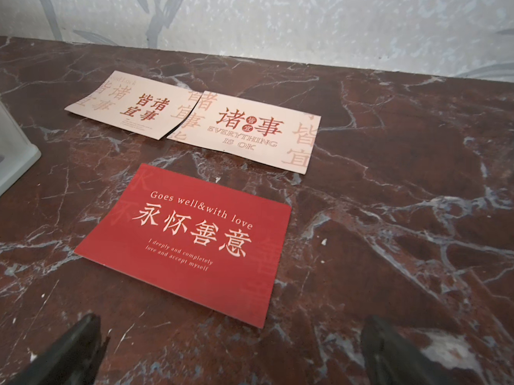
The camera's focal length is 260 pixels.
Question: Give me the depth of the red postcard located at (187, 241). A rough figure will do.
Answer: 20 cm

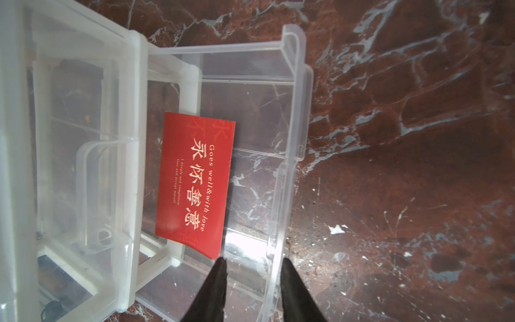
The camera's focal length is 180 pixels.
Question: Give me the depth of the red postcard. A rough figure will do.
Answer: 21 cm

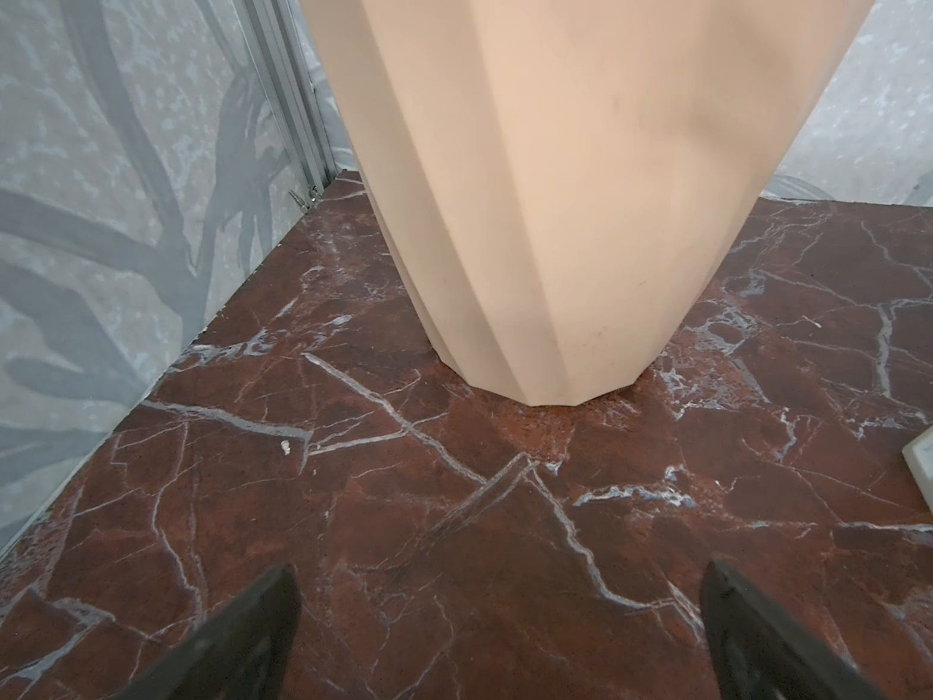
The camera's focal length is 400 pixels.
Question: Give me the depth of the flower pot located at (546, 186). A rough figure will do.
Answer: 11 cm

